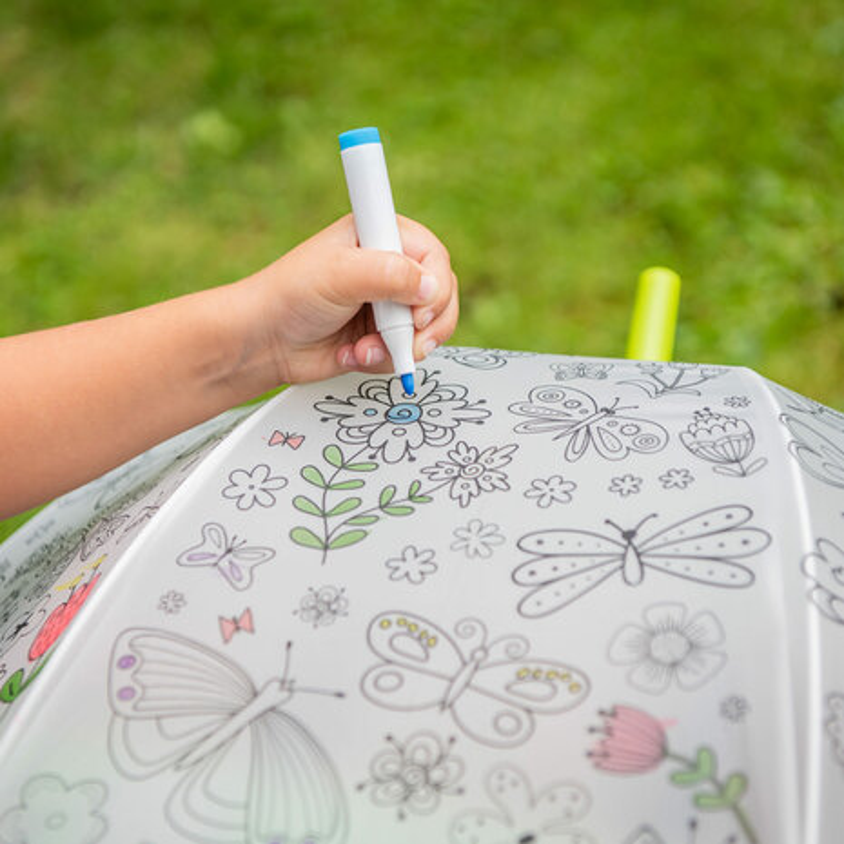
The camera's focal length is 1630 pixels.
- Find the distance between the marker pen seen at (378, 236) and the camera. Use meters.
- 0.701 m
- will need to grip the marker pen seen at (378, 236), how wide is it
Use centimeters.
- 1.7 cm
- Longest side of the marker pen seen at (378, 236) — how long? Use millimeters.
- 115 mm
